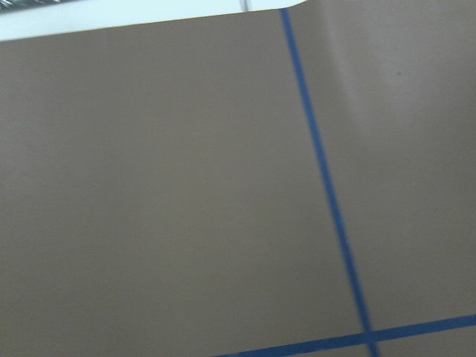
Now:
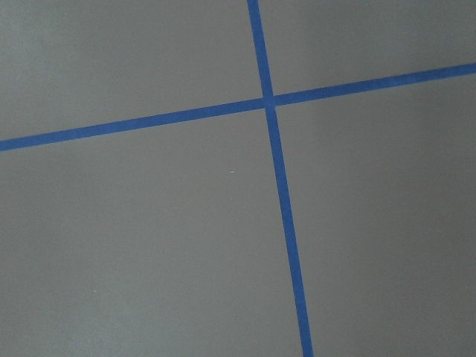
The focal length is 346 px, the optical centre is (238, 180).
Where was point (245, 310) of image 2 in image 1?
out of view
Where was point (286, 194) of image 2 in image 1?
out of view
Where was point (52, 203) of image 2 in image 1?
out of view
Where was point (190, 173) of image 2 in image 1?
out of view
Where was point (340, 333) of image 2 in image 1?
out of view
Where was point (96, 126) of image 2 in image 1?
out of view
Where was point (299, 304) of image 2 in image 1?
out of view
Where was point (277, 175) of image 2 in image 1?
out of view
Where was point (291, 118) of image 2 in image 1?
out of view
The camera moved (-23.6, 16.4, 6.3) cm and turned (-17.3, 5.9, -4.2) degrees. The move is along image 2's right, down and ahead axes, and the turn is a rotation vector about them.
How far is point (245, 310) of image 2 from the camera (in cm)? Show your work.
Same point in image 1: out of view, so can't triangulate
Depth by eye: about 33.5 cm
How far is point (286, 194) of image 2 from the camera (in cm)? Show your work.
Same point in image 1: out of view, so can't triangulate
Depth by eye: about 33.1 cm
